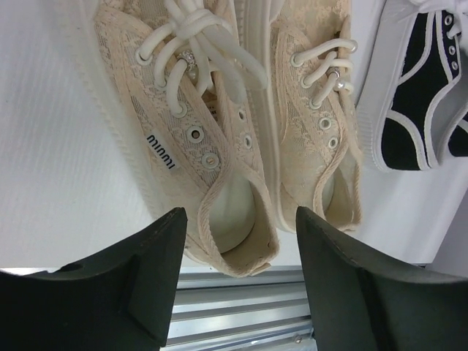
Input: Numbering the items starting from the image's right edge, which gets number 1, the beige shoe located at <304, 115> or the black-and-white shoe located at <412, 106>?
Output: the black-and-white shoe
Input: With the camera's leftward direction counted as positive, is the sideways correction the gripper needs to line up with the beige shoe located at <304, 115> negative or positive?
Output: negative
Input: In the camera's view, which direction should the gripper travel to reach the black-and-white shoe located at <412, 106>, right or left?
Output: right
